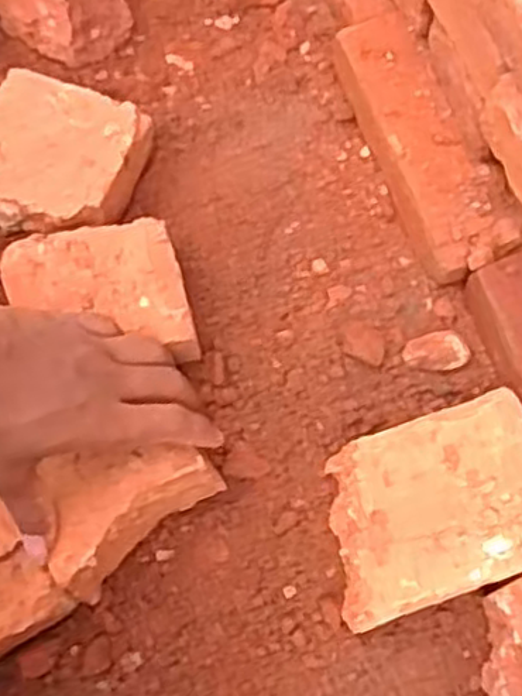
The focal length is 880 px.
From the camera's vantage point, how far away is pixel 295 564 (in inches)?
21.86

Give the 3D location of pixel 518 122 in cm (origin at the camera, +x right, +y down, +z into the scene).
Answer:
(14.3, -12.6, 47.4)

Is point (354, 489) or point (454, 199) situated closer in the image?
point (354, 489)

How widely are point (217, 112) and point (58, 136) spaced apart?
121 millimetres

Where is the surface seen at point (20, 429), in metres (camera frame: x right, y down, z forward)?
(-0.120, 0.041, 0.458)

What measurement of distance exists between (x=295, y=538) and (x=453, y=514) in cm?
10.7

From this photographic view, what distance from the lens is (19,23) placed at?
0.658 meters

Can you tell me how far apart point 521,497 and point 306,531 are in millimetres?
137

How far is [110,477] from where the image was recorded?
1.699 feet

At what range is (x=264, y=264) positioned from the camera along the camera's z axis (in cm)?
62.0

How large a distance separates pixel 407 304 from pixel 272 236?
10.8cm

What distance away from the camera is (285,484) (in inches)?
22.19

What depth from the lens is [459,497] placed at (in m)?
0.509

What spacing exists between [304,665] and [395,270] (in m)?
0.267

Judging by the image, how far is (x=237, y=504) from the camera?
562 millimetres

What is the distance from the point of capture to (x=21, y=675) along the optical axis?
53.1 centimetres

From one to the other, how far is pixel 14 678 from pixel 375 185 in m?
0.398

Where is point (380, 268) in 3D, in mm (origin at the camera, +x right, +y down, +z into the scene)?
(85, -56, 611)

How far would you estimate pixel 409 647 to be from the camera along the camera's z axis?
53.6 cm
